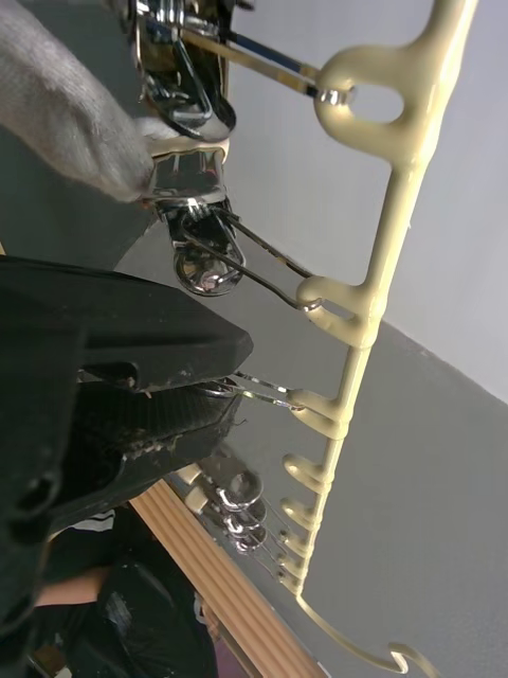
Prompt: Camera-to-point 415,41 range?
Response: 6.9 centimetres.

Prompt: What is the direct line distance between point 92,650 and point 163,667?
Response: 17.2 centimetres.

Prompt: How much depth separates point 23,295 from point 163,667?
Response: 88.2 centimetres.

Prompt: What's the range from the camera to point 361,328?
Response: 10.3 centimetres.

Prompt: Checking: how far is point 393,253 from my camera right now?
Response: 9.0 centimetres.

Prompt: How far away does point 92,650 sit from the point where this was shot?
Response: 95.4 centimetres.

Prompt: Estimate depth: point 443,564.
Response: 58.4 centimetres.

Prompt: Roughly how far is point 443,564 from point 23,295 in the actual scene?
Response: 69.0 centimetres.

